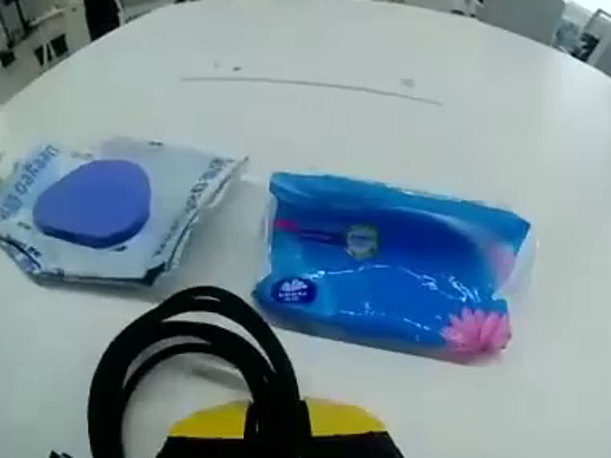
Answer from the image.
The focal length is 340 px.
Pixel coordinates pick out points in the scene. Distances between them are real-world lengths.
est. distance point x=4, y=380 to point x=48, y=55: 528.1 centimetres.
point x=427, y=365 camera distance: 14.2 centimetres.
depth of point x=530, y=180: 23.6 centimetres.
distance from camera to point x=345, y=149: 25.1 centimetres.
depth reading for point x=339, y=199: 15.5 centimetres.
